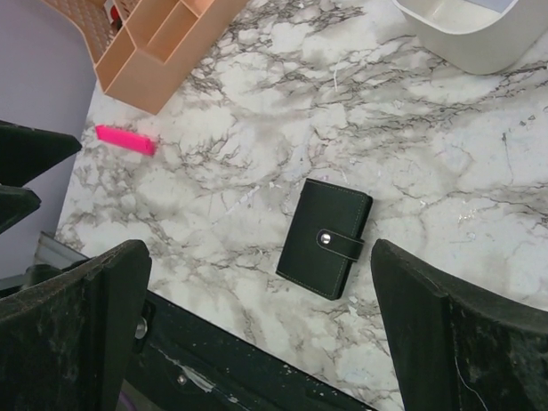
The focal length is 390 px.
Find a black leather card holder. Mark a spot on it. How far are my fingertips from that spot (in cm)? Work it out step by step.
Where the fingertips would meet: at (258, 249), depth ~ 14.9 cm
Black leather card holder: at (323, 245), depth ~ 36.8 cm
Forward = object depth - fingertip depth = 36.8 - 14.9 = 21.9 cm
Right of the fingertips ~ 5.4 cm
Down from the fingertips ~ 2.5 cm
Straight-line distance = sqrt(forward**2 + right**2 + down**2) = sqrt(21.9**2 + 5.4**2 + 2.5**2) = 22.7 cm
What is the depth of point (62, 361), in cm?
8.9
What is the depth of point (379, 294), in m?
0.14
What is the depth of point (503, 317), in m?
0.07
